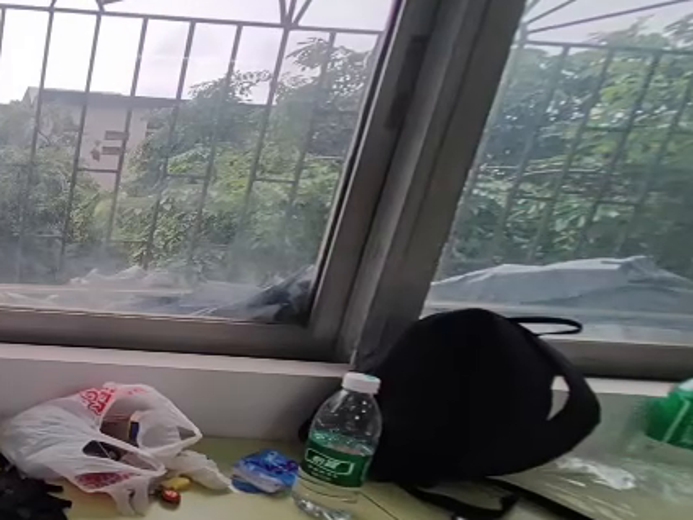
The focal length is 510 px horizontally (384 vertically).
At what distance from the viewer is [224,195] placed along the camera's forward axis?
233.0 cm

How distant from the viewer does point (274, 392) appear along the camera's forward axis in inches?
36.74

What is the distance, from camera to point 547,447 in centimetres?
100.0

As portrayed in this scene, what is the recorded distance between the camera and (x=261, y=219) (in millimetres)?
2130

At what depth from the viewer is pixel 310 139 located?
2706mm
